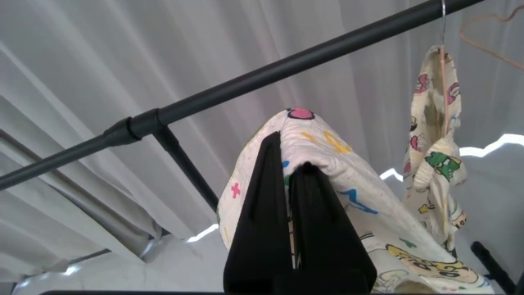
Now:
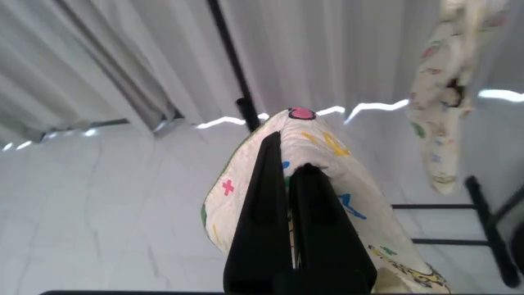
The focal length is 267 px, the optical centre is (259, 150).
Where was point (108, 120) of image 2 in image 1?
[88, 254]
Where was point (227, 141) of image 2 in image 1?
[222, 252]
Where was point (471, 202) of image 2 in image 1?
[487, 272]
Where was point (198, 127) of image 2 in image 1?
[188, 241]
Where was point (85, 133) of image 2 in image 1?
[64, 273]
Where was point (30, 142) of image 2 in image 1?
out of view
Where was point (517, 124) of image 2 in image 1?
[491, 176]
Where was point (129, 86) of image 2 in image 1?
[111, 217]
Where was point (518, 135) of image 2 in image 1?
[498, 188]
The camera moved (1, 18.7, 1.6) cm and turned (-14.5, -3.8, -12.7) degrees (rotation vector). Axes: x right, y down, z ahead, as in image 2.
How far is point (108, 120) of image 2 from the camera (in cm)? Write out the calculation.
Match in image 1: (88, 254)
Lens distortion: small
With the camera's turn undone = (88, 254) rotated by (14.5, 3.8, 12.7) degrees = (109, 146)
Parallax in y = 146 - 120 = 26 px
Pixels from centre = 146 - 150 = -4 px
Depth = (focal length * move down - pixels from centre * move ahead) / parallax = (267 * 18.7 - (-4) * 1.6) / 26 = (4992.9 - (-6.4)) / 26 = 4999.3 / 26 = 192.3 cm
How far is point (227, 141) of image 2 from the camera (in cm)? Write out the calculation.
Match in image 1: (222, 252)
Lens distortion: small
With the camera's turn undone = (222, 252) rotated by (14.5, 3.8, 12.7) degrees = (229, 172)
Parallax in y = 172 - 141 = 31 px
Pixels from centre = 172 - 150 = 22 px
Depth = (focal length * move down - pixels from centre * move ahead) / parallax = (267 * 18.7 - 22 * 1.6) / 31 = (4992.9 - 35.2) / 31 = 4957.7 / 31 = 159.9 cm
